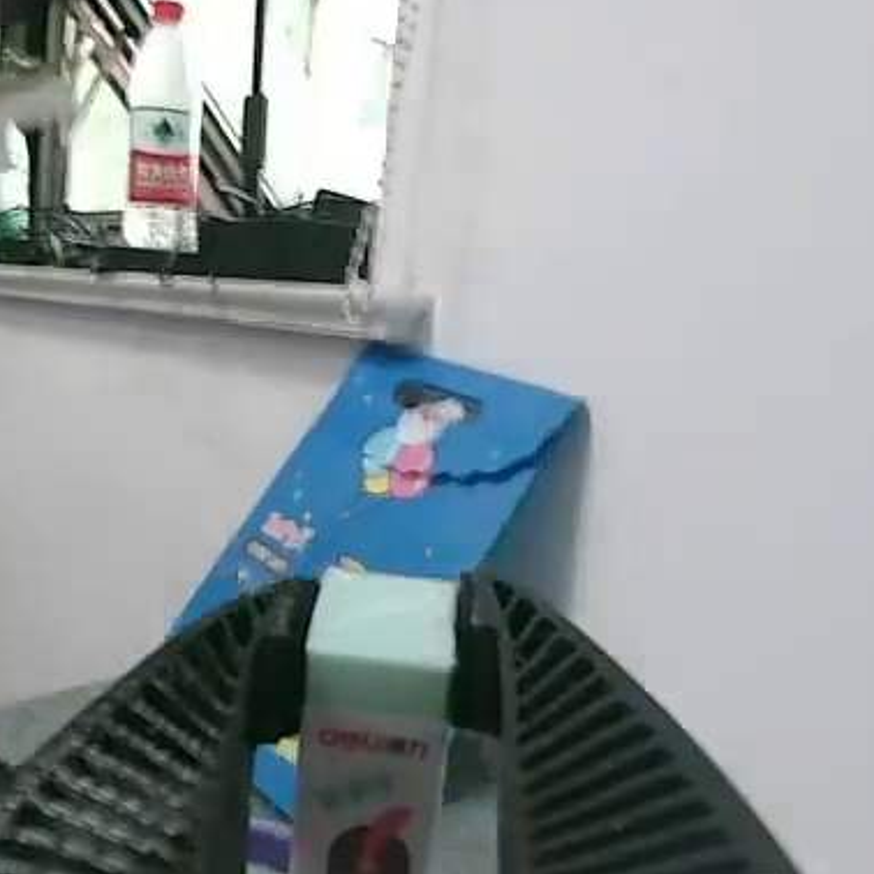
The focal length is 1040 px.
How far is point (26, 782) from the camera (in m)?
0.083
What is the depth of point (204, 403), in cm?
85.2
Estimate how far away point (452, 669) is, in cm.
11.3
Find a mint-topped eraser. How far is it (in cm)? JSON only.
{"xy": [371, 787], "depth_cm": 12.2}
